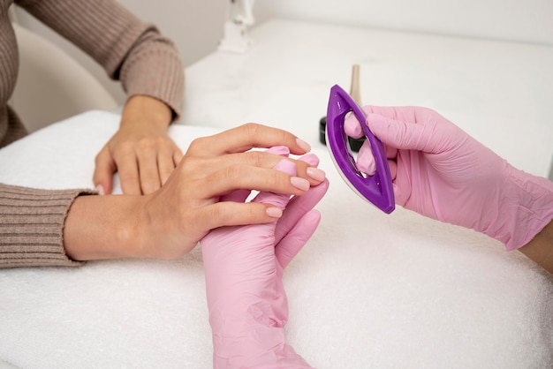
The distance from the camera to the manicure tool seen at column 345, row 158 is 49cm.
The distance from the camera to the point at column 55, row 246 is 51cm.
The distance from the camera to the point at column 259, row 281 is 45cm.
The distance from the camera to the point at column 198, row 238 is 47cm.
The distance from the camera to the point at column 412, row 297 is 47cm.
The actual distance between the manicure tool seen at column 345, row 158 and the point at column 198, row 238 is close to 12cm.
